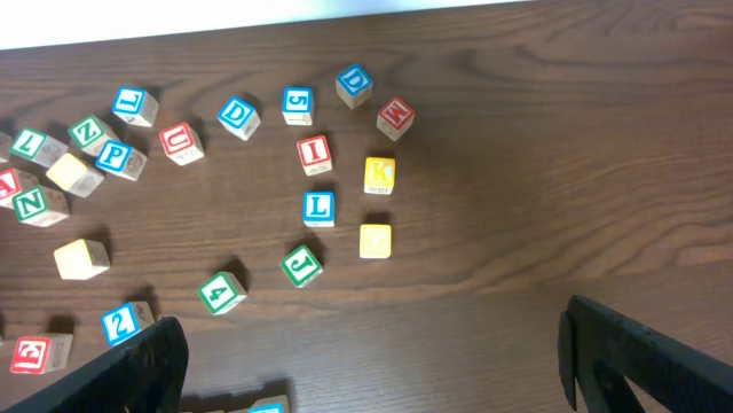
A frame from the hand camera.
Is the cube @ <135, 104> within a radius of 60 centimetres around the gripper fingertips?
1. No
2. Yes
2.
